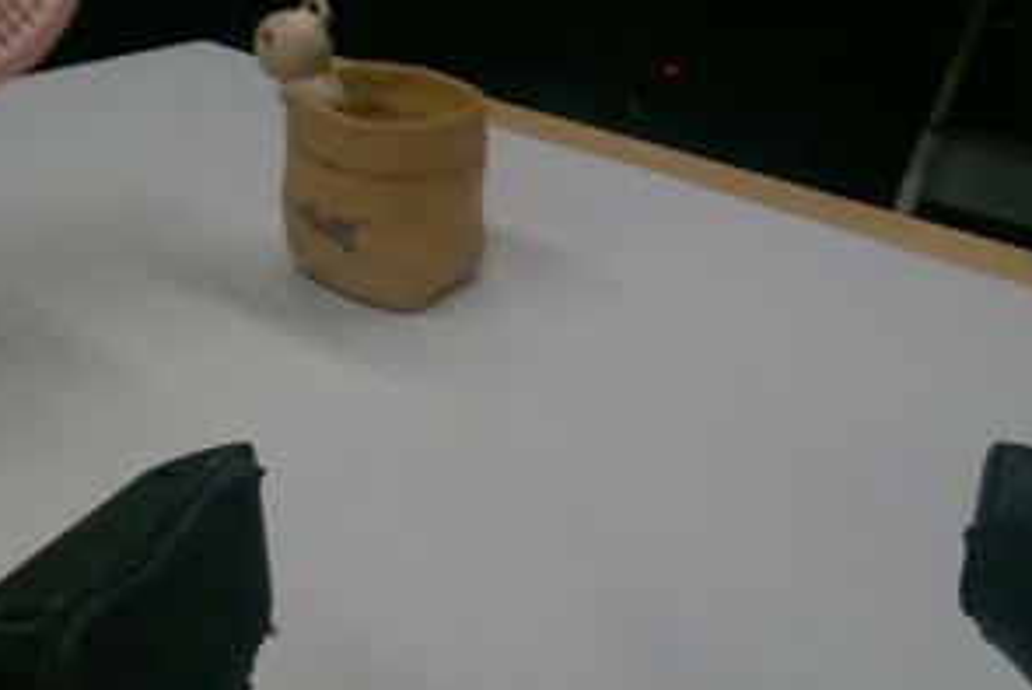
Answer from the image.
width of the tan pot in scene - 8 centimeters.
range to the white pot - No white pot visible.
